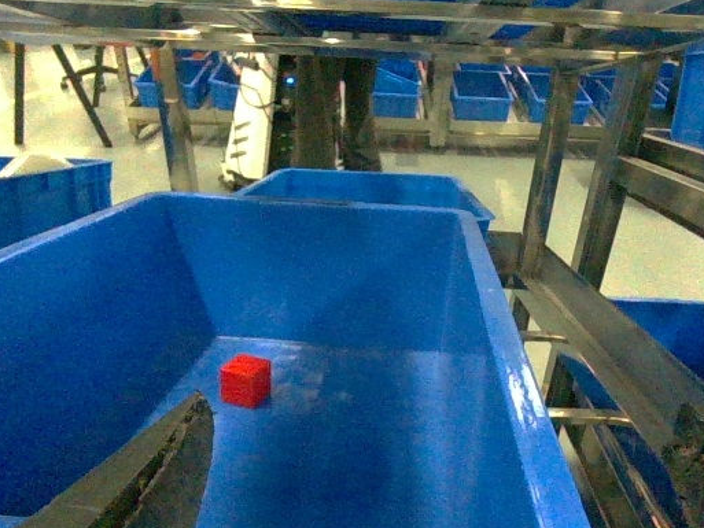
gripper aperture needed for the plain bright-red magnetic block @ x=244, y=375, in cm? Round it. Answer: Around 5 cm.
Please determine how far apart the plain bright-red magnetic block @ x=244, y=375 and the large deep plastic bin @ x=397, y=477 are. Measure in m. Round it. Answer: Around 0.17 m.
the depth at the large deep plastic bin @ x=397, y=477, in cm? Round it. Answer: Around 45 cm.
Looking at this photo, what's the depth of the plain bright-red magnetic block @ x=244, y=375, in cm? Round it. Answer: Around 51 cm.
